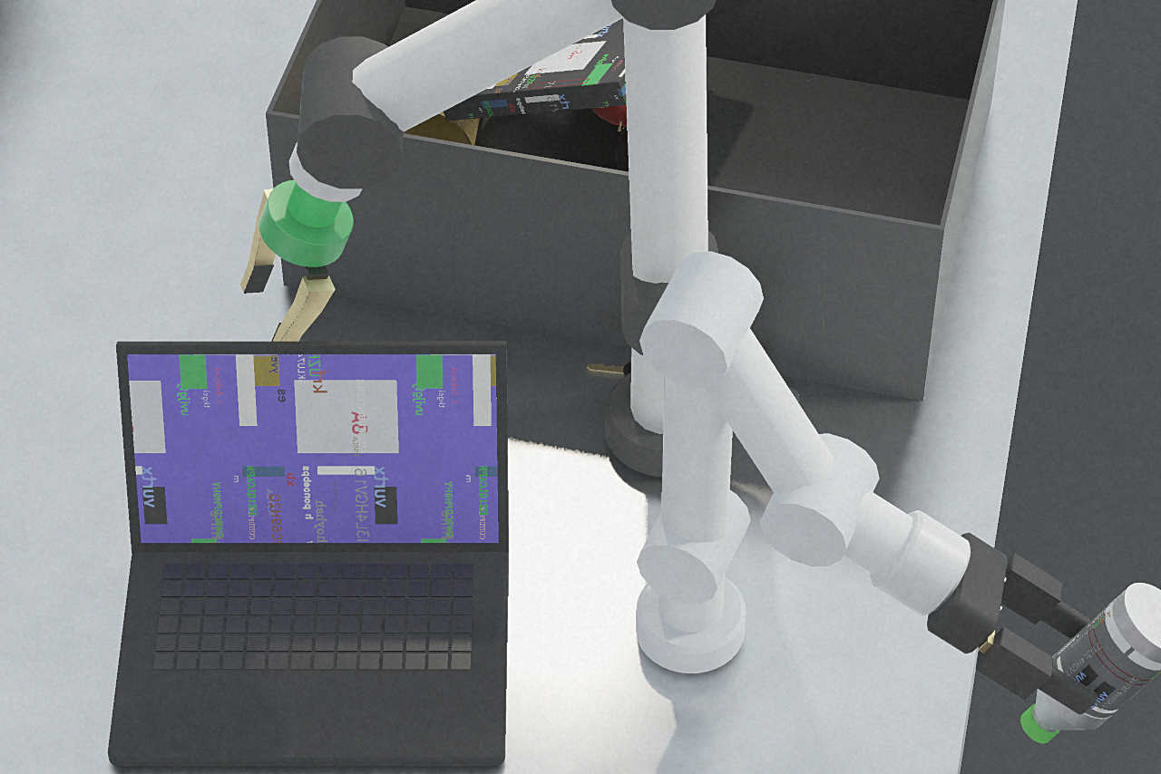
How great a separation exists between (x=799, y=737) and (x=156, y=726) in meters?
0.526

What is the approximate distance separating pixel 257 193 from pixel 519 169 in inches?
14.63

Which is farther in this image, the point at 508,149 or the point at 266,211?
the point at 508,149

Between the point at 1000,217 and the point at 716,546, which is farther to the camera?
the point at 1000,217

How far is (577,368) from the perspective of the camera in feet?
9.261

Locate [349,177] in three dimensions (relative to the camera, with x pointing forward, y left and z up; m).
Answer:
(2.477, 0.183, 0.167)

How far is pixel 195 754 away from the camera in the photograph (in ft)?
8.299

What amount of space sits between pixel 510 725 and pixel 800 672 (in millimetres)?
247

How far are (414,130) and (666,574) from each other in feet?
2.181

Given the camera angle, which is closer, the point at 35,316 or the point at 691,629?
the point at 691,629

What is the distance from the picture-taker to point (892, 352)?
2758 mm

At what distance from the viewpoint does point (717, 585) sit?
2502mm

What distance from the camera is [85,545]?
2.688 meters

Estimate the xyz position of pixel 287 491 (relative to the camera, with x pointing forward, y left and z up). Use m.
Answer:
(2.641, 0.249, -0.089)

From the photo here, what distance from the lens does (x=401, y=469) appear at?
103.57 inches

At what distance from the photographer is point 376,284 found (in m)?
2.858

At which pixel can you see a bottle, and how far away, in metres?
(1105,663), 2.402 metres

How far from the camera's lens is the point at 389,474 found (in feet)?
8.638
